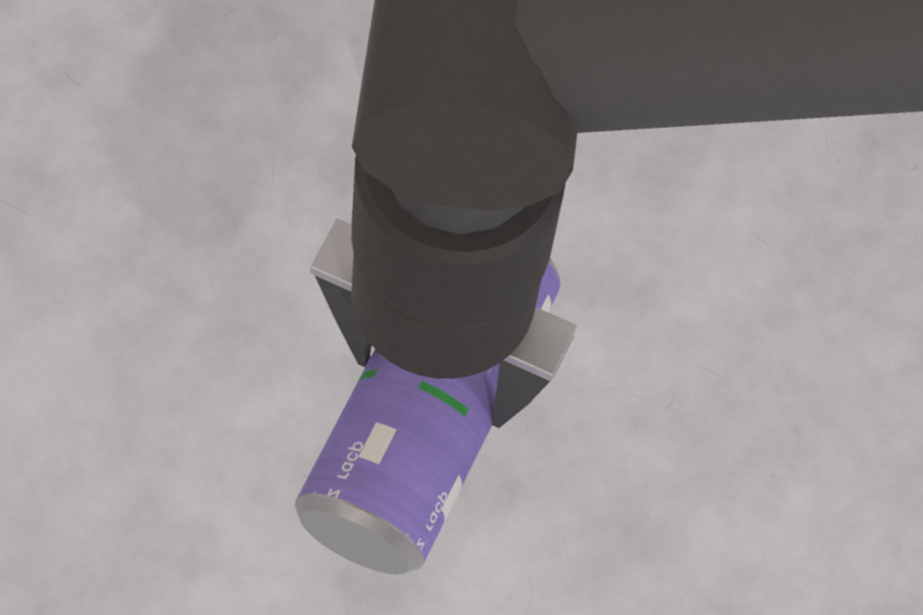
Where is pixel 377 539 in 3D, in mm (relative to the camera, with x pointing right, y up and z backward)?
(-31, -85, -976)

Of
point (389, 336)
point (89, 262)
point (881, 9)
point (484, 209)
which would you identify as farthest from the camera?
point (89, 262)

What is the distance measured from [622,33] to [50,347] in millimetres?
683

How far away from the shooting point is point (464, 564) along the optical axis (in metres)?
1.313

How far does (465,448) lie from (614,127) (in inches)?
10.22

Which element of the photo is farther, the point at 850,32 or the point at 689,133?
the point at 689,133

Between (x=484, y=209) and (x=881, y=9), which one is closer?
(x=881, y=9)

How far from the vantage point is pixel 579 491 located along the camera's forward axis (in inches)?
52.30

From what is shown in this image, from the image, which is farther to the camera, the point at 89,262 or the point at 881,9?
the point at 89,262

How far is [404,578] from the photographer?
1.310 metres

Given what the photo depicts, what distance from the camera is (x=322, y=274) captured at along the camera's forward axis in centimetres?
93.7

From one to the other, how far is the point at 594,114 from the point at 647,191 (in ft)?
2.129

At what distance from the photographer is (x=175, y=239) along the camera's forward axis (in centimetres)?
139.0

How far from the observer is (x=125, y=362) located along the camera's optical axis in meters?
1.361

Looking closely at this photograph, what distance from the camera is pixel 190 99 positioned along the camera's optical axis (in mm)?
1426

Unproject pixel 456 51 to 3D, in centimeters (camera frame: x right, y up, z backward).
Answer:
(-0.1, 7.1, -74.3)

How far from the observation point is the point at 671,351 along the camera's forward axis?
136.0 centimetres

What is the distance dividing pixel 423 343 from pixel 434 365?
18 mm

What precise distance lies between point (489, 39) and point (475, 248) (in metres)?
0.103

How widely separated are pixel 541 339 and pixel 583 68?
202 millimetres

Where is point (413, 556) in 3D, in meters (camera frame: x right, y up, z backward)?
(-0.018, -0.092, -0.982)

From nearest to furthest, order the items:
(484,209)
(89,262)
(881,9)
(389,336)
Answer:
(881,9) < (484,209) < (389,336) < (89,262)

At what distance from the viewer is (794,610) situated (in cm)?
130.1
